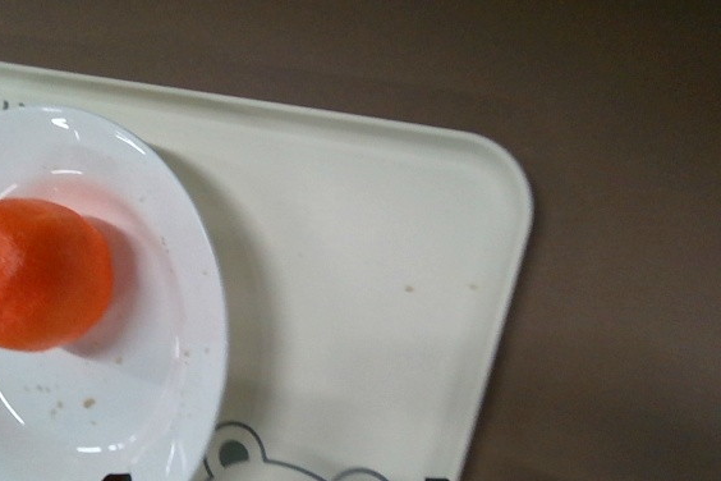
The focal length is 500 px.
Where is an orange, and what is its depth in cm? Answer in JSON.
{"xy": [26, 269], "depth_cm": 21.2}
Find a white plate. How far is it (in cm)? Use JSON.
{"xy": [12, 434], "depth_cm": 29.6}
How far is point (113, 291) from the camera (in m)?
0.264
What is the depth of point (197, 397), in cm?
23.9
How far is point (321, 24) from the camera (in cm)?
23.5
